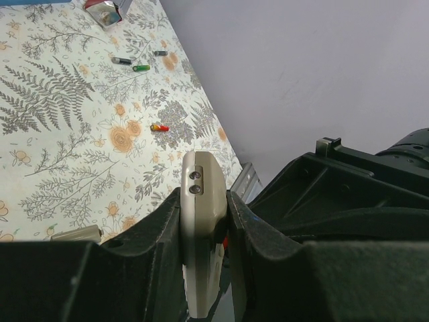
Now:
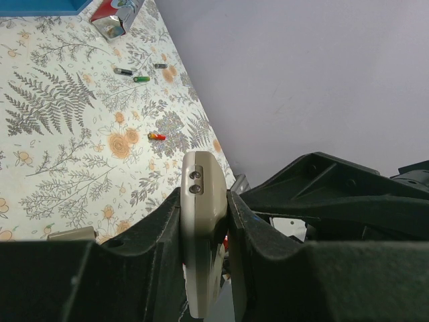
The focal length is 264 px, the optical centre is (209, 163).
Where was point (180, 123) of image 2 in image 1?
[183, 112]
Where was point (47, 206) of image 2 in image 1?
[49, 207]
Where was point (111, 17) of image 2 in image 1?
[106, 2]
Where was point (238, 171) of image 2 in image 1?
[244, 159]
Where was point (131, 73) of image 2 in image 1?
[129, 62]
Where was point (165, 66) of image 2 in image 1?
[166, 53]
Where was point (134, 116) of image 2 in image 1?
[135, 107]
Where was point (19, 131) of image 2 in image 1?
[15, 129]
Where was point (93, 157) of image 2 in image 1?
[94, 152]
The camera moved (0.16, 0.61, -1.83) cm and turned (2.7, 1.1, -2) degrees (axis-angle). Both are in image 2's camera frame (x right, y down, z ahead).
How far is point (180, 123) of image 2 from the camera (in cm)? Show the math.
Same point in image 1: (183, 112)
Lens distortion: small
Corrected for the turn = (183, 112) rotated by (-2.7, -1.1, 2) degrees = (180, 124)
Shift in y = 124 − 123 = 1 px, too small to triangulate
Depth ≈ 63.8 cm
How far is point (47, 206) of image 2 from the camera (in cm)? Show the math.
Same point in image 1: (49, 207)
Lens distortion: small
Corrected for the turn = (49, 207) rotated by (-2.7, -1.1, 2) degrees = (39, 215)
Shift in y = 215 − 206 = 9 px, too small to triangulate
Depth ≈ 31.7 cm
